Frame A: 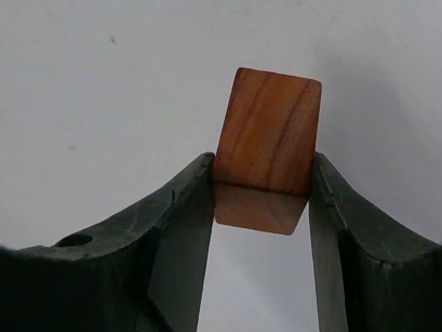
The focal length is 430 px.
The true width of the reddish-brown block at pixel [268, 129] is 1.2 inches.
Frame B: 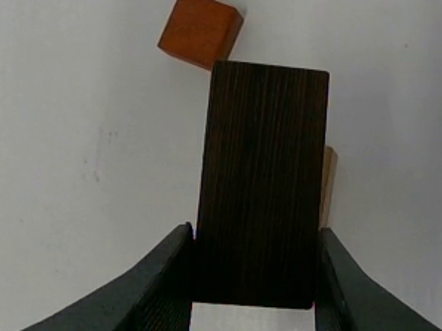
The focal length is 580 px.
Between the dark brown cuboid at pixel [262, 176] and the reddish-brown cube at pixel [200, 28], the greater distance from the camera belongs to the reddish-brown cube.
